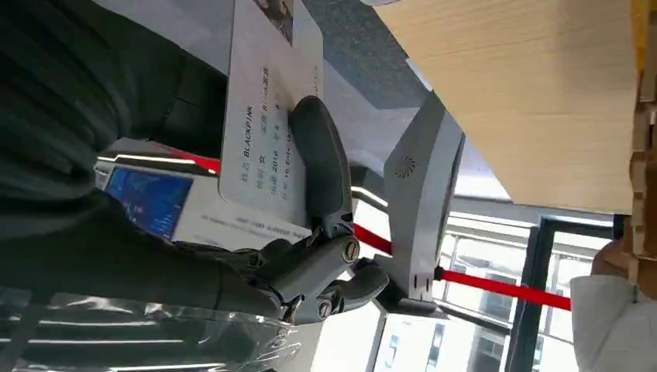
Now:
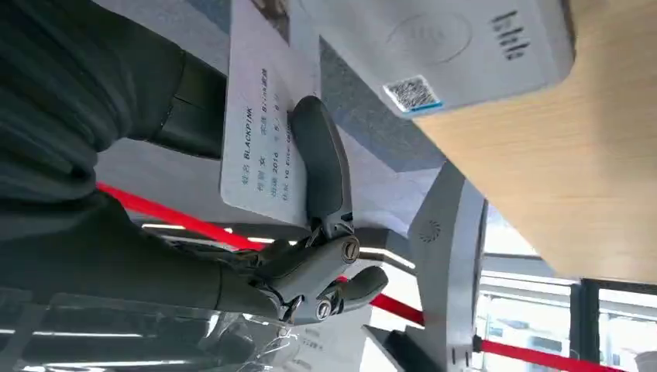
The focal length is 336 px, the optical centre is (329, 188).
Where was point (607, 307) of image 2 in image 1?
[559, 248]
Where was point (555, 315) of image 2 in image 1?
[512, 254]
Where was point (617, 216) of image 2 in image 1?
[574, 136]
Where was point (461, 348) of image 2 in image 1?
[423, 275]
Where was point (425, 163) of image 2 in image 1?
[407, 102]
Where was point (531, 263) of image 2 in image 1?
[497, 205]
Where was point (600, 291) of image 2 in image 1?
[556, 233]
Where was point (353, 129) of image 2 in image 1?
[337, 60]
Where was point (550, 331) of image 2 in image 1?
[506, 268]
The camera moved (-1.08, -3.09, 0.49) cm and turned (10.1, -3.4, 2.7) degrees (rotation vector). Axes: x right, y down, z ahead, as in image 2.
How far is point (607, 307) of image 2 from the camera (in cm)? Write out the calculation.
Match in image 1: (559, 248)
Lens distortion: small
Without the rotation = (559, 248) rotated by (-10.1, 3.4, -2.7) degrees = (606, 303)
Parallax in y = 303 − 307 = -4 px, too small to triangulate
Depth ≈ 280.6 cm
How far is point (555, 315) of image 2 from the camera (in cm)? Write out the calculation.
Match in image 1: (512, 254)
Lens distortion: small
Without the rotation = (512, 254) rotated by (-10.1, 3.4, -2.7) degrees = (554, 312)
Parallax in y = 312 − 315 = -3 px, too small to triangulate
Depth ≈ 303.7 cm
